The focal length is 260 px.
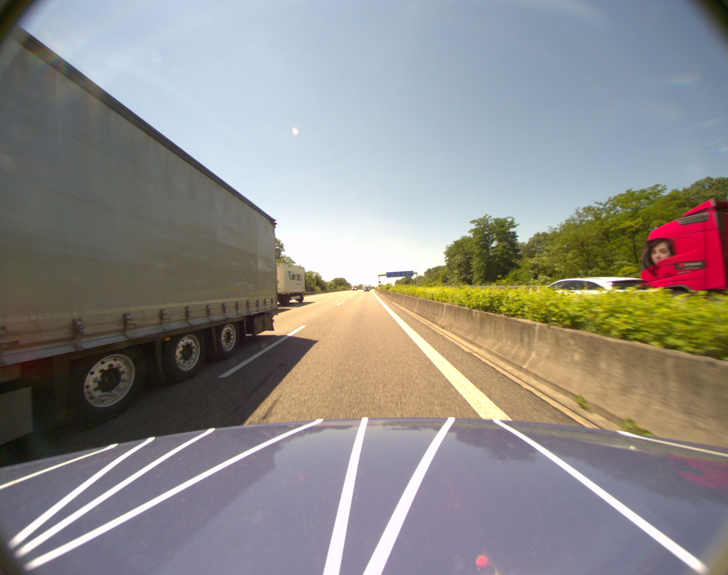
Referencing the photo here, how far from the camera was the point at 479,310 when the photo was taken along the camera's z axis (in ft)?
21.3

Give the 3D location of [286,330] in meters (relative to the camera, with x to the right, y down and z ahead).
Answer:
(-3.18, 1.60, 10.31)

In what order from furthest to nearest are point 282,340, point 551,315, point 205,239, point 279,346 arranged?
1. point 282,340
2. point 279,346
3. point 205,239
4. point 551,315

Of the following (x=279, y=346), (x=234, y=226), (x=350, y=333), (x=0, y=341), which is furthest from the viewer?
(x=350, y=333)

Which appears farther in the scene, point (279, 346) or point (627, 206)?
point (627, 206)

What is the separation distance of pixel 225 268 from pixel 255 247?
1.73 metres

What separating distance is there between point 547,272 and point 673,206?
49.1 feet

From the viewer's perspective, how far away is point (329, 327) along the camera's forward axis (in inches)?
421

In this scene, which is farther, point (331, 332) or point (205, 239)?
point (331, 332)

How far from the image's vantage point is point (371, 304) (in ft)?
76.9

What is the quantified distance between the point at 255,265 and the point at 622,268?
1648 inches

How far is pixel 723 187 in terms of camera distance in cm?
4369

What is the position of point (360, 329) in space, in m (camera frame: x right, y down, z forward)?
(-0.19, 1.53, 10.07)

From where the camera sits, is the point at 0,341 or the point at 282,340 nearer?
the point at 0,341

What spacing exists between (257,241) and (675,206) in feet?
132

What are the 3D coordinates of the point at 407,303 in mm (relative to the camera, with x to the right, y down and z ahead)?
(2907, 914, 17884)

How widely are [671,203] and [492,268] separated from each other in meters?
26.9

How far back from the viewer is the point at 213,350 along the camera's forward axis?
5.16 meters

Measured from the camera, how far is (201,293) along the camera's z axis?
4711 millimetres

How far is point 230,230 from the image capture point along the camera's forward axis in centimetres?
584

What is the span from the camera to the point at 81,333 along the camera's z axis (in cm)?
271

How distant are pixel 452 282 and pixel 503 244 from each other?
25.7 meters

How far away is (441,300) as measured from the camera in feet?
33.0
